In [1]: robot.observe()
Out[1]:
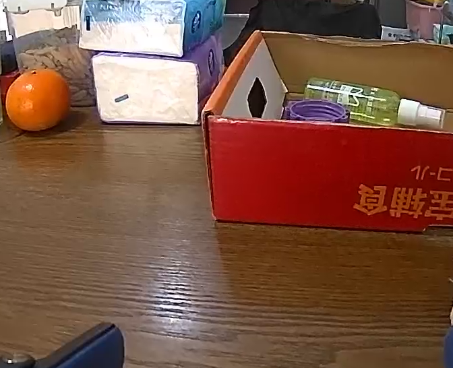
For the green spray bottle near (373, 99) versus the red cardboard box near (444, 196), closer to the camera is the red cardboard box.
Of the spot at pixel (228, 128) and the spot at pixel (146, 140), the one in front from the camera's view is the spot at pixel (228, 128).
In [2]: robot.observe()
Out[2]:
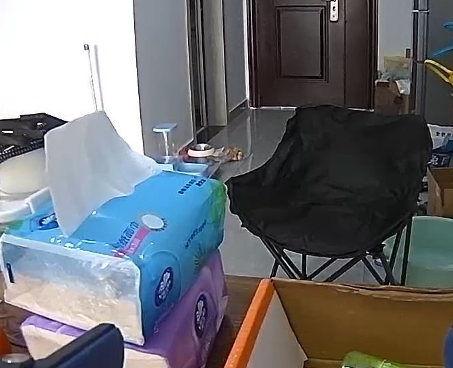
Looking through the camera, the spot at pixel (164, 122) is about 299 cm away.
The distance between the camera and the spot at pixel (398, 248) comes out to 158 cm.
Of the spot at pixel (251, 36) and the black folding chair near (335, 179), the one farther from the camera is the spot at pixel (251, 36).
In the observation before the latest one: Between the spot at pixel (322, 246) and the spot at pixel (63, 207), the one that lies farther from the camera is the spot at pixel (63, 207).
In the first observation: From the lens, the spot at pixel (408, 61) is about 46 cm away.
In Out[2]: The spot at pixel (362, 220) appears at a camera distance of 137 cm.
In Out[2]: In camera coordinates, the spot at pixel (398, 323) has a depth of 30 cm.
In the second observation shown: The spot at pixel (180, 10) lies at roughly 313 cm from the camera.
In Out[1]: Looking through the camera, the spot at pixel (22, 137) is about 46 cm away.
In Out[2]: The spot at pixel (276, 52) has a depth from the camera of 453 cm.
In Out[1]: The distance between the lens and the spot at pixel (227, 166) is 29 cm.
